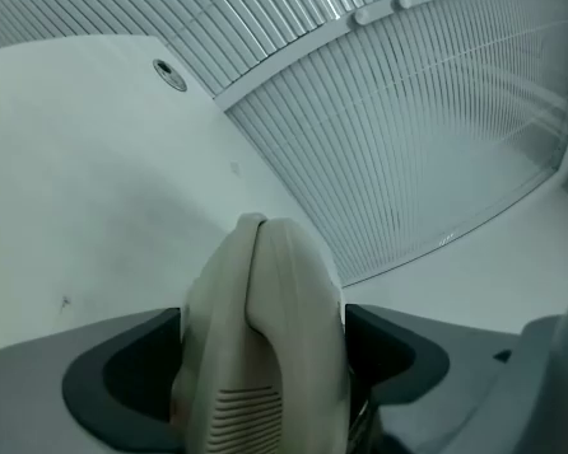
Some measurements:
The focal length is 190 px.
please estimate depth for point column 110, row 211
3.4 inches
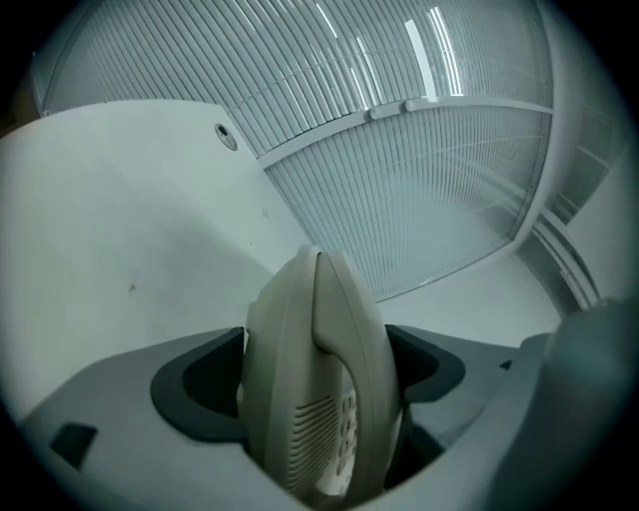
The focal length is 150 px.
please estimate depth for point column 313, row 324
2.7 inches
